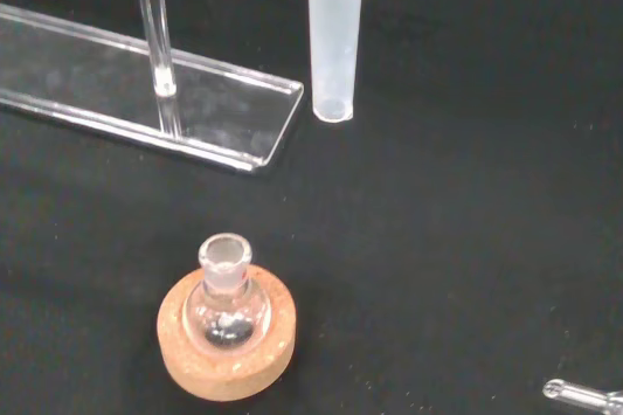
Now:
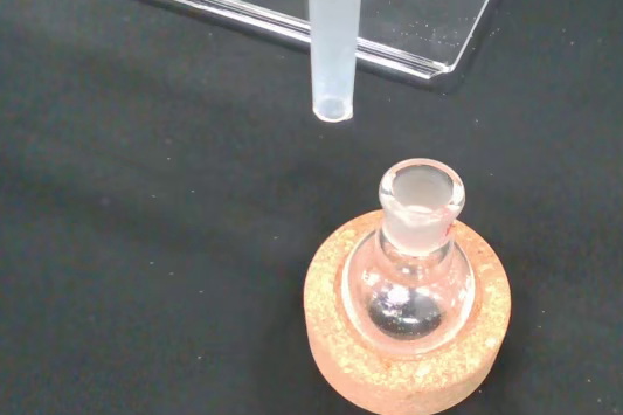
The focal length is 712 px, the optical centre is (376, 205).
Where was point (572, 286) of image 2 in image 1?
[343, 308]
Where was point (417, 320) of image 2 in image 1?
[234, 336]
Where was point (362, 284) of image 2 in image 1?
[196, 314]
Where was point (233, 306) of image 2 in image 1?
[108, 339]
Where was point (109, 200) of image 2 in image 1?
[12, 270]
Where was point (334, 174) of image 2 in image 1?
[181, 242]
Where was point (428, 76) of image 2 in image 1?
[250, 168]
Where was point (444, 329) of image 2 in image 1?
[252, 339]
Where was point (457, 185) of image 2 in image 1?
[247, 248]
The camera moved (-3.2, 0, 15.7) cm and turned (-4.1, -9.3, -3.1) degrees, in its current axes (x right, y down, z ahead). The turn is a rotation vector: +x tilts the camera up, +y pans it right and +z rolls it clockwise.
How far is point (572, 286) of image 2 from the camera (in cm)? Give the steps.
Same point in image 1: (343, 308)
Lens distortion: small
Without the rotation = (343, 308) rotated by (4.1, 9.3, 3.1) degrees = (455, 258)
Parallax in x = 455 − 572 = -117 px
Pixels from centre = 455 − 376 = 79 px
Depth = (focal length × move right − pixels from centre × move ahead) / parallax = (712 × (-3.2) − 79 × 15.7) / (-117) = (-2278.4 − 1240.3) / (-117) = -3518.7 / (-117) = 30.1 cm
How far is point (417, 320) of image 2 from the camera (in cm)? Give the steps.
Same point in image 1: (234, 336)
Lens distortion: small
Without the rotation = (234, 336) rotated by (4.1, 9.3, 3.1) degrees = (347, 277)
Parallax in x = 347 − 417 = -70 px
Pixels from centre = 347 − 376 = -29 px
Depth = (focal length × move right − pixels from centre × move ahead) / parallax = (712 × (-3.2) − (-29) × 15.7) / (-70) = (-2278.4 − (-455.3)) / (-70) = -1823.1 / (-70) = 26.0 cm
